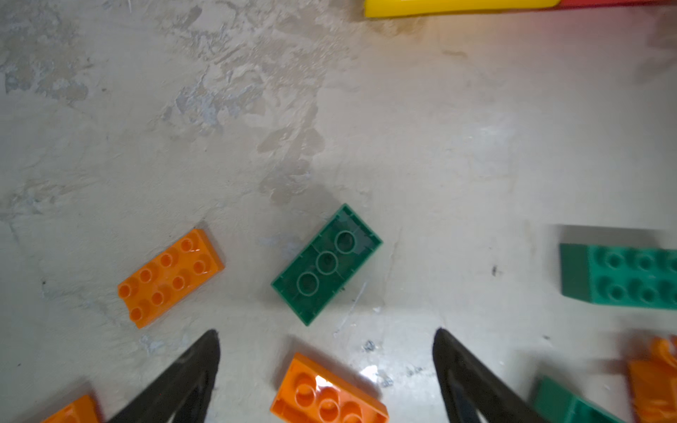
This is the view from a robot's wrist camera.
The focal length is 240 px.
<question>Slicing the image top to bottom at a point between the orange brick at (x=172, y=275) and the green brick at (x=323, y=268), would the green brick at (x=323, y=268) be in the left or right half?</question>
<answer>right</answer>
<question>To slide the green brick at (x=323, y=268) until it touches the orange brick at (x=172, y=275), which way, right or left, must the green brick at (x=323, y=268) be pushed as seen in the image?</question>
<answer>left</answer>
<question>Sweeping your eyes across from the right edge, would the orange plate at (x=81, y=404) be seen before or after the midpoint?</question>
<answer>after</answer>
